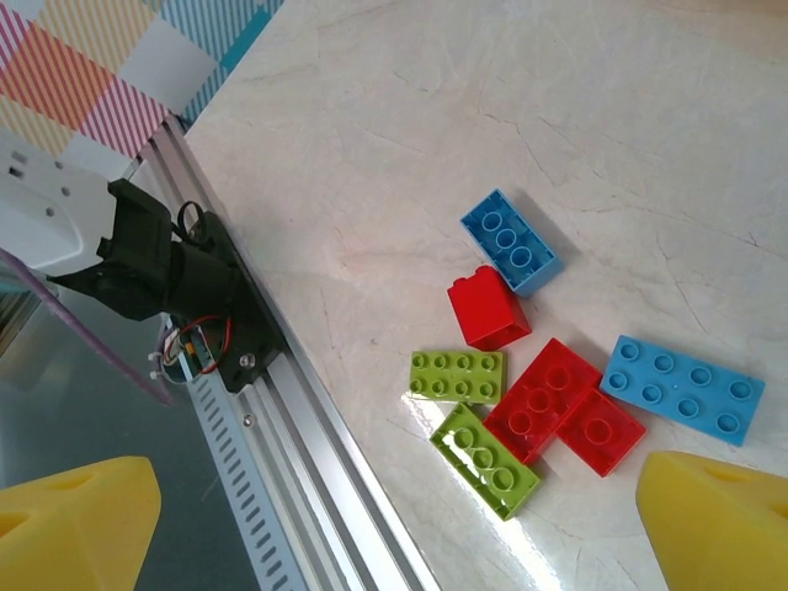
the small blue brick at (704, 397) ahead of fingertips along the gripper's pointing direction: 112 mm.
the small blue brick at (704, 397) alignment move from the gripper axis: Right by 145 mm / down by 68 mm.
